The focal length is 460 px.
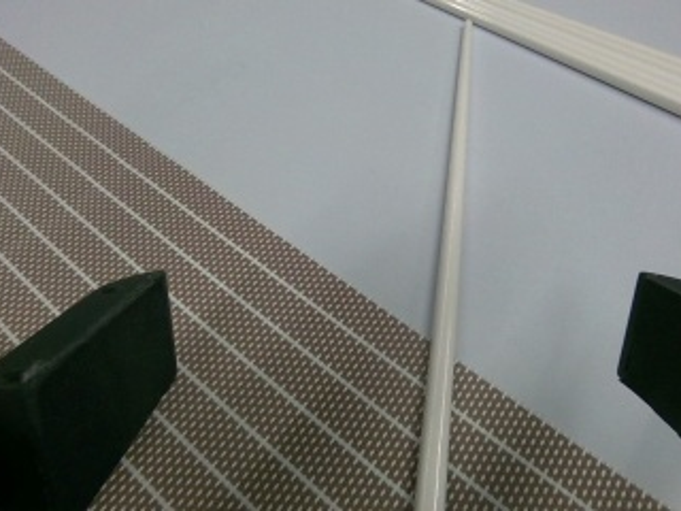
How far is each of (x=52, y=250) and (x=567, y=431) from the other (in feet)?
0.550

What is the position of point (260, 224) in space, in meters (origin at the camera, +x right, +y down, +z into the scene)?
(-0.027, -0.011, 0.160)

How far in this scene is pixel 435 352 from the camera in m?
0.132

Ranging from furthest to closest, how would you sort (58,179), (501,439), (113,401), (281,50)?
1. (281,50)
2. (58,179)
3. (501,439)
4. (113,401)

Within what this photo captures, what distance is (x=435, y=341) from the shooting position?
134mm

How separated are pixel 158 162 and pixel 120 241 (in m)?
0.036

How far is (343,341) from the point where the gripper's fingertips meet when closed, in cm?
3.1

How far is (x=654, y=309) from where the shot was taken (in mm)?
77

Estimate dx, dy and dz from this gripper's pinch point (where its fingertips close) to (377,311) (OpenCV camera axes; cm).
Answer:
(-0.2, 1.0, 2.8)

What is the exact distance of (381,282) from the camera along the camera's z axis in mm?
147

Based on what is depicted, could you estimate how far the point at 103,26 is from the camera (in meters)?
0.227

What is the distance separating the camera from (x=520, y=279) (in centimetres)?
14.7

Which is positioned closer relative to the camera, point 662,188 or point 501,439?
point 501,439

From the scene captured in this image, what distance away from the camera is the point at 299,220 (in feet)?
0.528

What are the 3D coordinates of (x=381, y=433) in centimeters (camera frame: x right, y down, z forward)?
(1.1, 4.7, 12.2)

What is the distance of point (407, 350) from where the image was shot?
13.4cm

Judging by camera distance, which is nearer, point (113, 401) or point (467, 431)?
point (113, 401)

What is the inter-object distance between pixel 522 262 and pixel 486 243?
0.013 meters

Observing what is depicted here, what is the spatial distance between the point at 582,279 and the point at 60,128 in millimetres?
203

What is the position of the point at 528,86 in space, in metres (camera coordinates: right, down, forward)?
(0.082, -0.073, 0.197)

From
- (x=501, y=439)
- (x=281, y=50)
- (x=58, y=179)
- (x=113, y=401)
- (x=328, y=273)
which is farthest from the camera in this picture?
(x=281, y=50)

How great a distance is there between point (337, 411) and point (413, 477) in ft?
0.084

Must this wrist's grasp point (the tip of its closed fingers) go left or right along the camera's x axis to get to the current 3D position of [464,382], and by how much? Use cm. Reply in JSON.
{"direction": "right", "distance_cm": 2.2}

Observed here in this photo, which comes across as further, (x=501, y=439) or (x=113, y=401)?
(x=501, y=439)

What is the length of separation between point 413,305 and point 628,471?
7.1 centimetres

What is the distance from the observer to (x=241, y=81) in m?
0.202

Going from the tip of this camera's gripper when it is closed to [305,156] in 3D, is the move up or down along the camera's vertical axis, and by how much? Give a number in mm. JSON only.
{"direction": "up", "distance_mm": 45}
